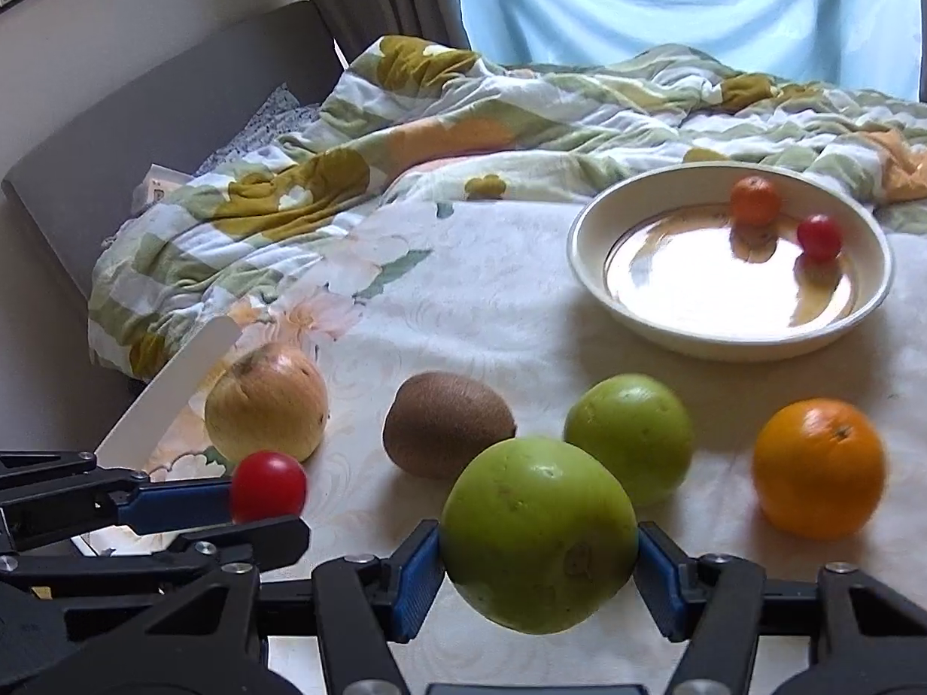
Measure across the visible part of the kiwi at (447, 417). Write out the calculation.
True size ≈ 5.6 cm
Endpoints: (392, 461), (488, 386)
Apparent size = √((488 − 392)² + (461 − 386)²) = 122 px
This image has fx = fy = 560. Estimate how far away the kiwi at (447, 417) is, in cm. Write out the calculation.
Depth = focal length × true size ÷ apparent size = 560 × 5.6 ÷ 122 = 25.7 cm
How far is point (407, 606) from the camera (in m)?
0.099
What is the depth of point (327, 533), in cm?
25.6
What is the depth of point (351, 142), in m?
0.943
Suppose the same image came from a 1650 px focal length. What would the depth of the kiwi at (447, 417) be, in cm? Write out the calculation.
Depth = focal length × true size ÷ apparent size = 1650 × 5.6 ÷ 122 = 75.7 cm
